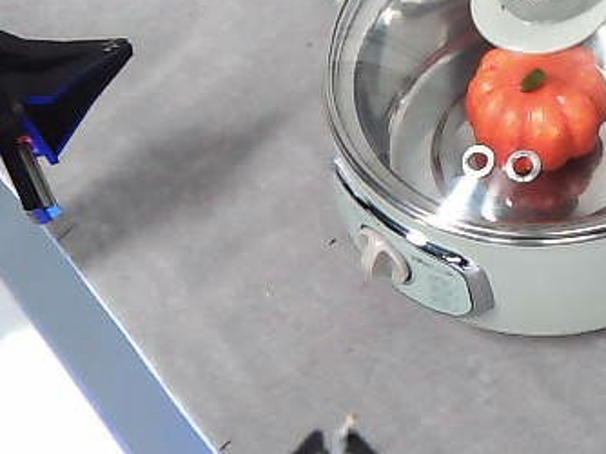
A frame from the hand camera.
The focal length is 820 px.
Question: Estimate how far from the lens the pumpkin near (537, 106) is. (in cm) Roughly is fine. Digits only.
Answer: 46

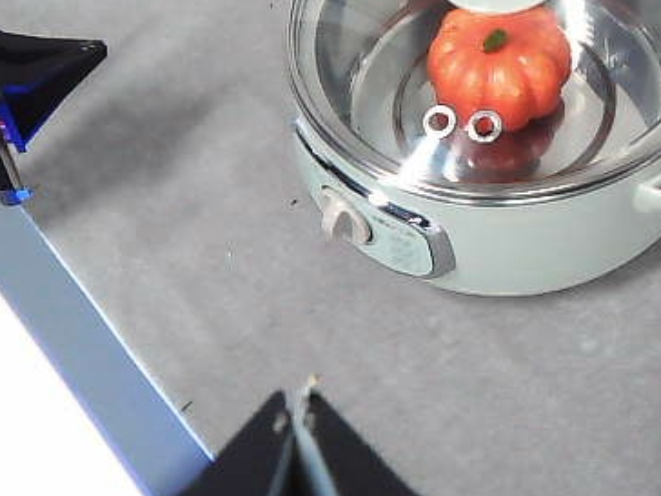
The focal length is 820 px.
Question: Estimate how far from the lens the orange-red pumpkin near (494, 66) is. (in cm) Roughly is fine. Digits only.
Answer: 46

